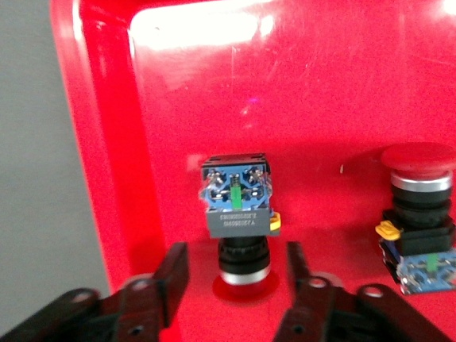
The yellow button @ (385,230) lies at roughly 164 millimeters from the camera.
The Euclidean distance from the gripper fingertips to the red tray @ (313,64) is 118 millimeters.
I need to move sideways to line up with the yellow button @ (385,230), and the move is 79 millimeters to the right.
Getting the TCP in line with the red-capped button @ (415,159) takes 93 millimeters to the right and 60 millimeters up.
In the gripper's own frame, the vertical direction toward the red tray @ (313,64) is up.
